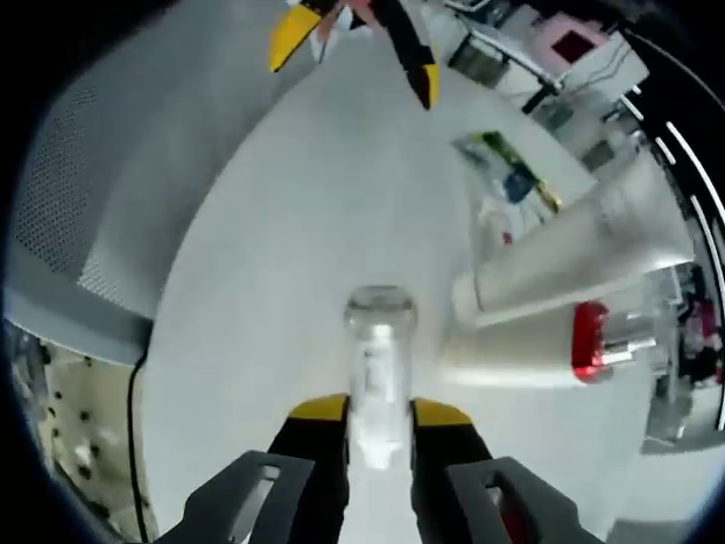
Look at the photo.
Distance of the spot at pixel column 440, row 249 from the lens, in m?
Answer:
~0.22 m
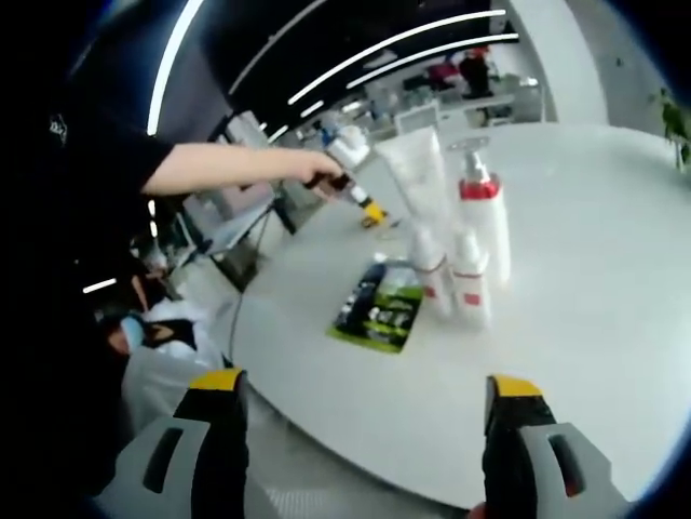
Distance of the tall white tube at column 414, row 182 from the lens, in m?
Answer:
~0.20 m
